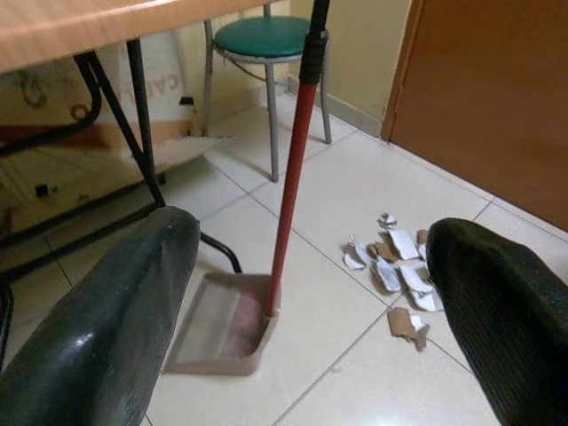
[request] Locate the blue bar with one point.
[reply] No blue bar in view
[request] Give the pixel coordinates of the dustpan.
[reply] (x=223, y=332)
